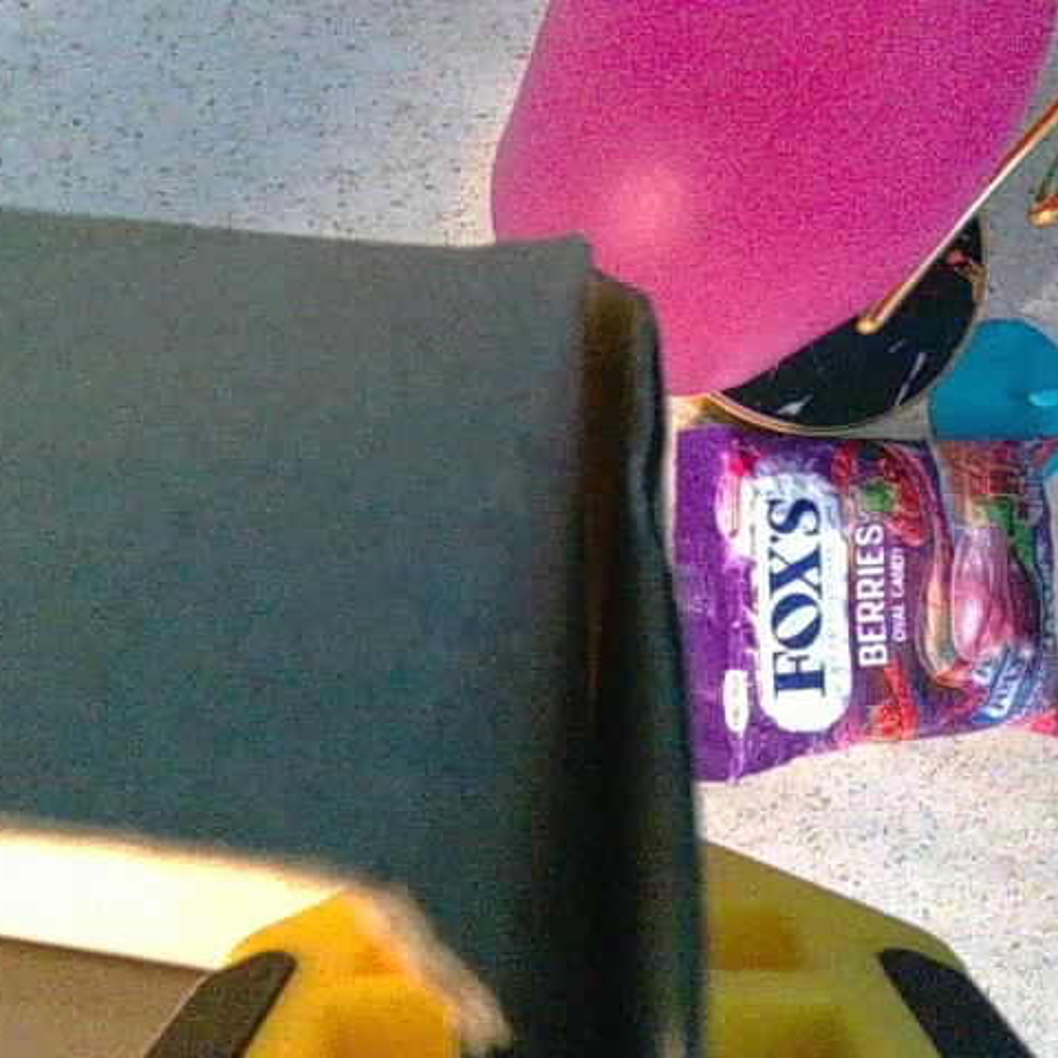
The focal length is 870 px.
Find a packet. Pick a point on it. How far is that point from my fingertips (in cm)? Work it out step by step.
Where the fingertips would meet: pixel (582, 858), depth ≈ 9.3 cm
Packet: pixel (862, 583), depth ≈ 32.1 cm
Forward = object depth - fingertip depth = 32.1 - 9.3 = 22.8 cm
Right of the fingertips ≈ 10.8 cm
Down from the fingertips ≈ -1.8 cm
Distance = √(forward² + right² + down²) = √(22.8² + 10.8² + (-1.8)²) = 25.3 cm
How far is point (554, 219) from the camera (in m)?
0.153
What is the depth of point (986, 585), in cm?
32.7
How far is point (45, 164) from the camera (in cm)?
29.6
